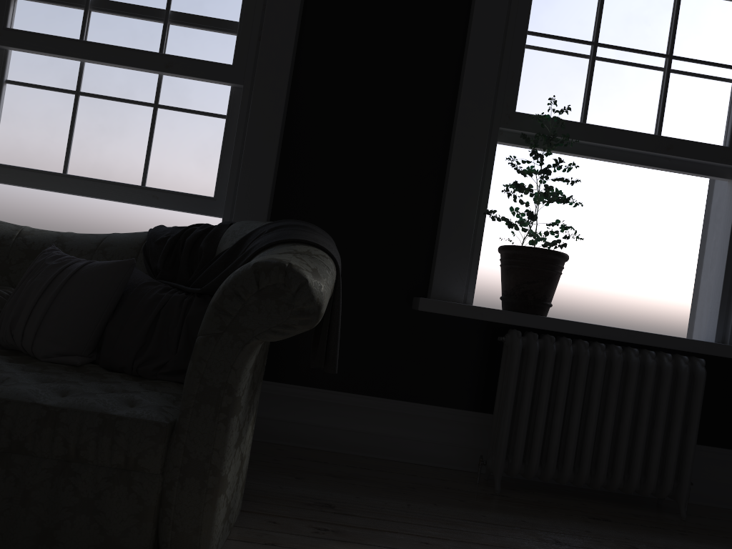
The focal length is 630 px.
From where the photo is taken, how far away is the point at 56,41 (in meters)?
3.38

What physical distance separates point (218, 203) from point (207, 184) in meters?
0.13

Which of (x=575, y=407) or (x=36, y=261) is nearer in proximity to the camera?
(x=36, y=261)

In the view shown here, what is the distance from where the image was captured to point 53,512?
1815mm

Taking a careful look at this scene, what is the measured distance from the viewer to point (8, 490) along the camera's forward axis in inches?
71.9

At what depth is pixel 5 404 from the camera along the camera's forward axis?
1.85 m

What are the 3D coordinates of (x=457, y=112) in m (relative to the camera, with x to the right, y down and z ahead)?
(0.50, -0.95, 3.46)

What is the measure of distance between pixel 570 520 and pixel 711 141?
7.29 ft

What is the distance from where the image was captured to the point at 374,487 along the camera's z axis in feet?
9.66

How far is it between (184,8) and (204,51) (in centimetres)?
26

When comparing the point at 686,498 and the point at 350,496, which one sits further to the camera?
the point at 686,498

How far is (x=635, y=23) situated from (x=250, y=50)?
2.13m

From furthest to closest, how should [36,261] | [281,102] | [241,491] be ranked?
1. [281,102]
2. [36,261]
3. [241,491]

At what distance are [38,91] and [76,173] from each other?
1.61 feet

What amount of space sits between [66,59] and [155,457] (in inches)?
102

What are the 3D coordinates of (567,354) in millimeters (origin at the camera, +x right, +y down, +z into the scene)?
(1015, 342, 3196)

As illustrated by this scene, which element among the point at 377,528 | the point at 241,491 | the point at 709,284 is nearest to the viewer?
the point at 241,491

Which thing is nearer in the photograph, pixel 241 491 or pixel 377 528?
pixel 241 491

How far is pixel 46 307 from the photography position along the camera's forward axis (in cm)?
239

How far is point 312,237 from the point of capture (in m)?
2.27

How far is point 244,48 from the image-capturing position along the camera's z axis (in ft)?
11.2

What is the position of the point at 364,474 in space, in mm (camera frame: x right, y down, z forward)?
(-9, 928, 3143)

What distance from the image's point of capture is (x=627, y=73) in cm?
353
